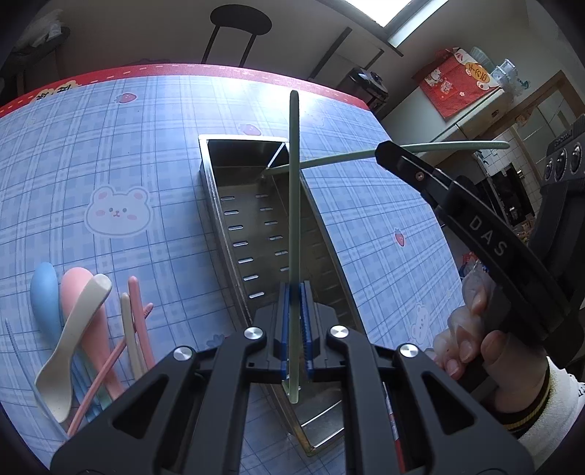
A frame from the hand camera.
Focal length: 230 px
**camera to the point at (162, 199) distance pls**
It's roughly 176 mm from the lens.

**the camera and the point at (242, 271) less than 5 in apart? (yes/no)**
No.

